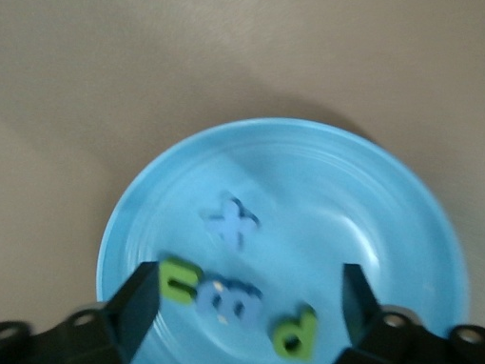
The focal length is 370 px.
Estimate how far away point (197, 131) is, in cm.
21.0
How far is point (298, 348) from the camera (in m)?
0.221
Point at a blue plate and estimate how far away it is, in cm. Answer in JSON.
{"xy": [330, 202], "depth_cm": 20.9}
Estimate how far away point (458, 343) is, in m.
0.098
